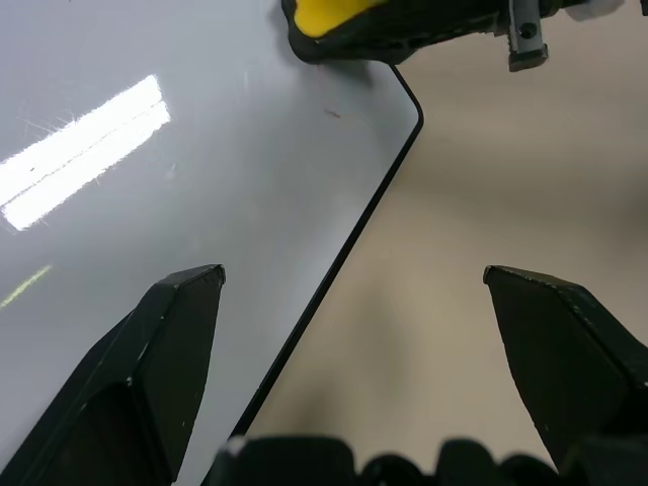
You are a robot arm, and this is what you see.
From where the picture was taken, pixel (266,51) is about eighteen centimetres away.
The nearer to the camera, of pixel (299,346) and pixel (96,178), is pixel (96,178).
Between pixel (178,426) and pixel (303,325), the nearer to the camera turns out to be pixel (178,426).
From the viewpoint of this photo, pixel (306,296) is eighteen centimetres away.
